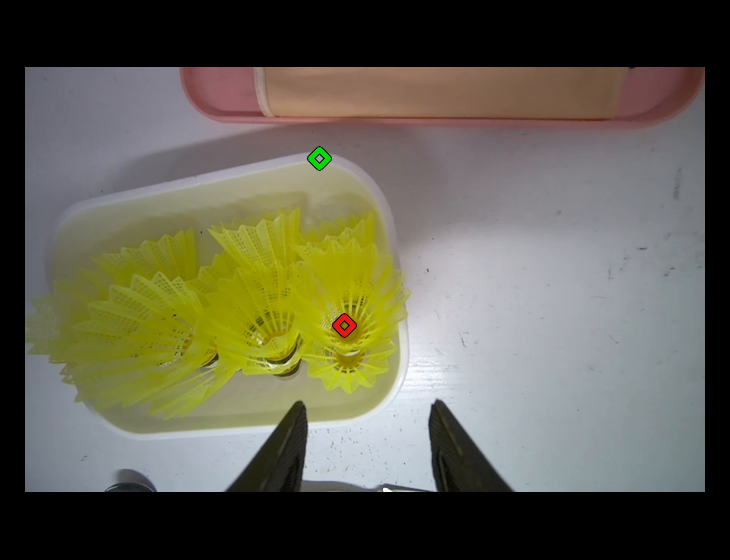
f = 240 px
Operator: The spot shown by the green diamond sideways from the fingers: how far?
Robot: 1 inch left.
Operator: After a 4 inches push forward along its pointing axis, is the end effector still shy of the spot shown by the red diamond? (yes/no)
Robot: No.
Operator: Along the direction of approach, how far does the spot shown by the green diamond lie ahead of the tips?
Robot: 4 inches.
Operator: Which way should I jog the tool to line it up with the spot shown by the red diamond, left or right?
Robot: Left.
